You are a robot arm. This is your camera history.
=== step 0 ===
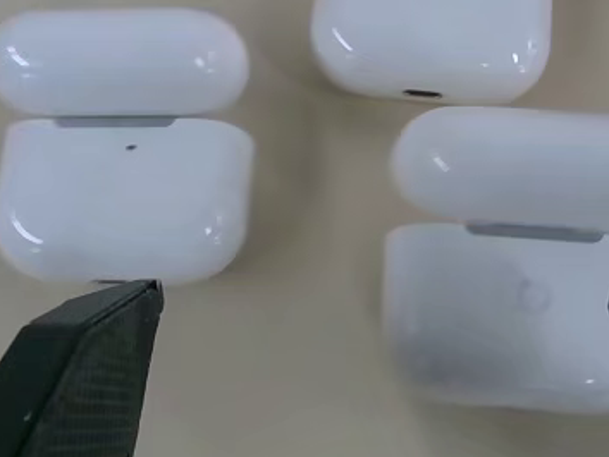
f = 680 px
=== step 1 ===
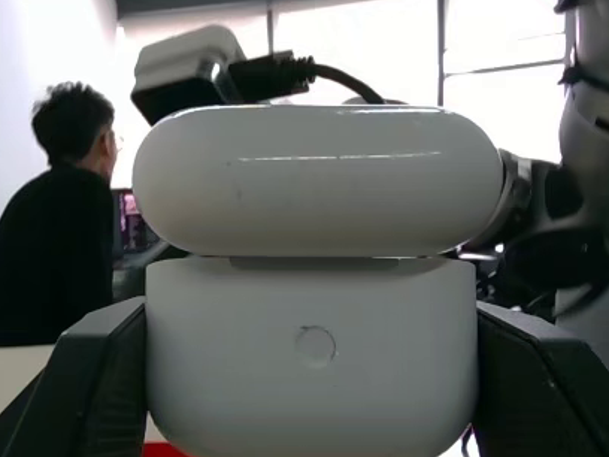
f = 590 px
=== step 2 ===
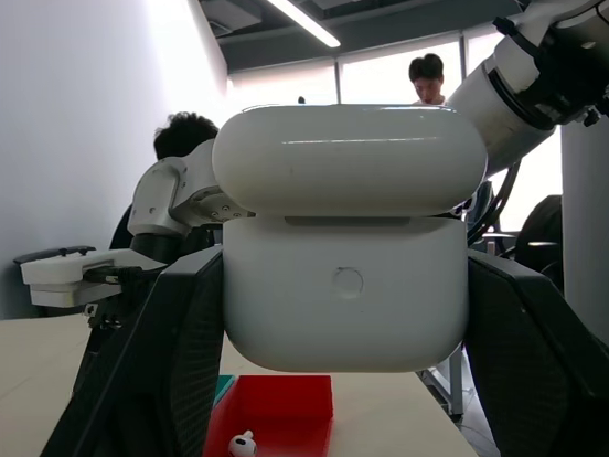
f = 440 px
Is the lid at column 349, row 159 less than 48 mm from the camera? Nope.
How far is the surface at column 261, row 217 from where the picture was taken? 89 mm.
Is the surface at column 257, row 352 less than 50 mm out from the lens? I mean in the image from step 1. Nope.
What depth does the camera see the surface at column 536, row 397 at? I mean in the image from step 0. 114 mm.
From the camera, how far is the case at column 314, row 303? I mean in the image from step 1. 86 mm.
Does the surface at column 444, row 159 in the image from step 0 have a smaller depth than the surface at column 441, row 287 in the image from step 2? Nope.
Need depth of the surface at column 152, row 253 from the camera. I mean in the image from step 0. 130 mm.
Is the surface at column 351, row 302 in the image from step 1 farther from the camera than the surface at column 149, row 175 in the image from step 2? Nope.
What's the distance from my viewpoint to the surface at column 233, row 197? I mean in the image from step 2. 84 mm.
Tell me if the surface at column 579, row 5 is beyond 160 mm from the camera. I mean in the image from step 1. Yep.
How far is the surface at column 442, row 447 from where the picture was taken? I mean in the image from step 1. 84 mm.
